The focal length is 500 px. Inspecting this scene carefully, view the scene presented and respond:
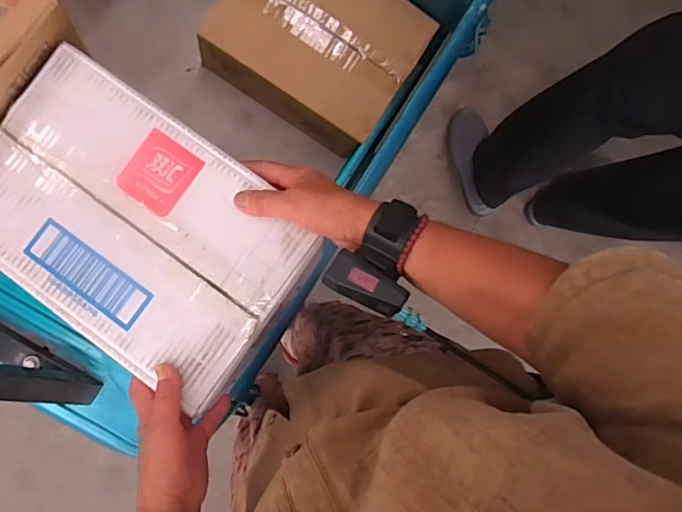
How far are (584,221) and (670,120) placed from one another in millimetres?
372

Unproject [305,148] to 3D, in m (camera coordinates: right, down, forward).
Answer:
(-0.063, -0.179, 0.844)

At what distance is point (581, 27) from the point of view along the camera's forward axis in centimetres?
125.5

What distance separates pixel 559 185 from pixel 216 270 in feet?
3.321

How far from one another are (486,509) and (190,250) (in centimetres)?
32.3

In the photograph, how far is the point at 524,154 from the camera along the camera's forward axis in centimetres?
111.0

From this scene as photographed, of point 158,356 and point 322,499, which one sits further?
point 158,356

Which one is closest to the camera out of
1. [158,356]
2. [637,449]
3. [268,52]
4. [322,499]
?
[637,449]

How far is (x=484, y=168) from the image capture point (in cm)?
117.6

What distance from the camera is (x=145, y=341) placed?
442 millimetres

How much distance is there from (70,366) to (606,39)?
1321mm

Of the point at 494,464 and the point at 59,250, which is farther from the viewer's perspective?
the point at 59,250

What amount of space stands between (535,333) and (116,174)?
38.2 cm

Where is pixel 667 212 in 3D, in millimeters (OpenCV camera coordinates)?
(611, -82, 1025)

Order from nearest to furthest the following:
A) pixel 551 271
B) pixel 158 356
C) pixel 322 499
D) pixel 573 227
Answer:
1. pixel 322 499
2. pixel 551 271
3. pixel 158 356
4. pixel 573 227

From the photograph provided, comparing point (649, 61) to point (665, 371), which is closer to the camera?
point (665, 371)

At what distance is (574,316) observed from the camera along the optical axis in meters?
0.329

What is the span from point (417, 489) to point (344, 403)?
0.170 m

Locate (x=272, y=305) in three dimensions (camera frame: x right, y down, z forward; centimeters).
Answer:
(-6.5, 4.6, 45.6)

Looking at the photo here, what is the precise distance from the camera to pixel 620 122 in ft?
2.949

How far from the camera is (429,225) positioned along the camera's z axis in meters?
0.419

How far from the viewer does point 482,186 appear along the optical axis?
3.902 ft

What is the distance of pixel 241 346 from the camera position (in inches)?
17.57
